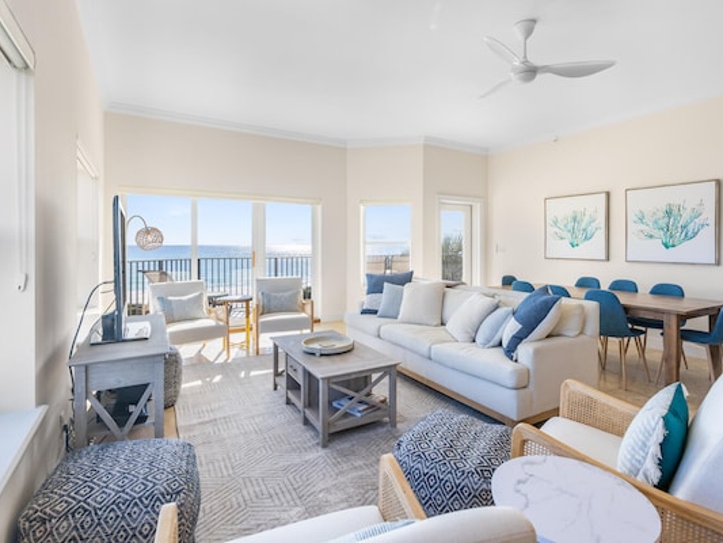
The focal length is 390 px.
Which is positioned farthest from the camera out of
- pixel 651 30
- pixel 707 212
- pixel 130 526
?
pixel 707 212

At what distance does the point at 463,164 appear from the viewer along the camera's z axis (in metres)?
6.43

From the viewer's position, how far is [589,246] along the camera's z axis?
17.2 ft

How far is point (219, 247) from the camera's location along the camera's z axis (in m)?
5.75

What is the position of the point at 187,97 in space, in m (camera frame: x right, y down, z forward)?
(-1.95, -1.97, 4.58)

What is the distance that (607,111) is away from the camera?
15.6 ft

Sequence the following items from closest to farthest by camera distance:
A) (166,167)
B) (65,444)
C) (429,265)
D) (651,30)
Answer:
(65,444) → (651,30) → (166,167) → (429,265)

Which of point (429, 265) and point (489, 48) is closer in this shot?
point (489, 48)

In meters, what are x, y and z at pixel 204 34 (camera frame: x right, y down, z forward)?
(-1.26, -1.91, 3.27)

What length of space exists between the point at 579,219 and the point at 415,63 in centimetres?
329

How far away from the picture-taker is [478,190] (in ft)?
21.7

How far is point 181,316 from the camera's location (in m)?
4.31

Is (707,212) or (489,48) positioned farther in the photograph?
(707,212)

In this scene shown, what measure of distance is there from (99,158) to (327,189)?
9.56 feet

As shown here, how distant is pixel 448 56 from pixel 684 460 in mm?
3407

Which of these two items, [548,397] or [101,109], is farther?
[101,109]

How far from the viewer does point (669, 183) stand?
436 centimetres

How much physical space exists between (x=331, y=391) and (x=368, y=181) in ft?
13.4

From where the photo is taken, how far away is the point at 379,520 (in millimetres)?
1167

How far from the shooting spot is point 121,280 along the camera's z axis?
2317 mm

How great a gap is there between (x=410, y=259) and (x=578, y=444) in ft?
15.7

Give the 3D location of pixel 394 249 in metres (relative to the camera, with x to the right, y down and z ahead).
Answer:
(0.54, -0.36, 6.40)

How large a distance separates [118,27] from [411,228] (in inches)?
166
